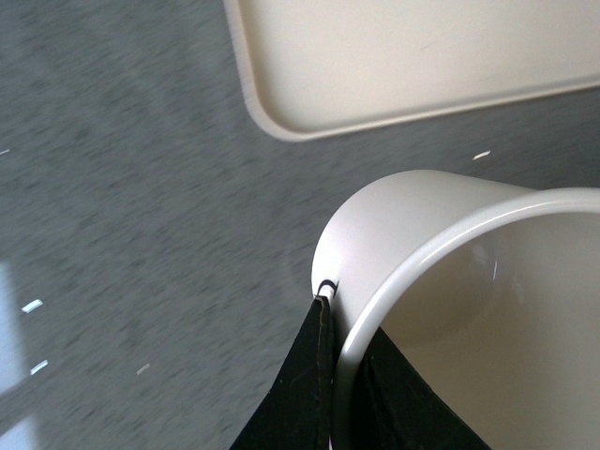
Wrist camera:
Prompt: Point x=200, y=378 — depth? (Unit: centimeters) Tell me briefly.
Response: Seen from the camera, point x=200, y=378 lies at a depth of 23.8 centimeters.

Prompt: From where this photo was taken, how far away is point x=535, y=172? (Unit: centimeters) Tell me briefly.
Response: Measured from the camera, point x=535, y=172 is 26.9 centimeters away.

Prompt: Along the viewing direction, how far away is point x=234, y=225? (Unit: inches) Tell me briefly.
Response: Point x=234, y=225 has a depth from the camera of 9.7 inches.

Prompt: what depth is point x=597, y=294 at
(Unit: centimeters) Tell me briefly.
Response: Point x=597, y=294 is at a depth of 12.0 centimeters.

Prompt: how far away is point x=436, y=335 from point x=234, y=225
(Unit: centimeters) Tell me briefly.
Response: The distance of point x=234, y=225 from point x=436, y=335 is about 14.1 centimeters.

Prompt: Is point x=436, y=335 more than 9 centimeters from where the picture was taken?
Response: Yes

